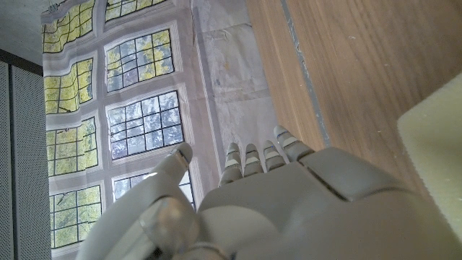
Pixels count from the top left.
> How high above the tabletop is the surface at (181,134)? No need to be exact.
Approx. 307 mm.
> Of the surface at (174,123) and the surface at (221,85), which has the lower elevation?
The surface at (221,85).
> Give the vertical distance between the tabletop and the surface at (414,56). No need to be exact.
Approx. 0 mm.
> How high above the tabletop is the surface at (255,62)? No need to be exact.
Approx. 19 mm.
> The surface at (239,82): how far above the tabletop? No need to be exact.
Approx. 88 mm.
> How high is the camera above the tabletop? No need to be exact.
Approx. 120 mm.
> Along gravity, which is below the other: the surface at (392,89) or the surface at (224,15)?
The surface at (392,89).
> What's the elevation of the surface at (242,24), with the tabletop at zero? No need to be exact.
Approx. 26 mm.
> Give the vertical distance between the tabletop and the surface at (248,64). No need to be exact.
Approx. 44 mm.
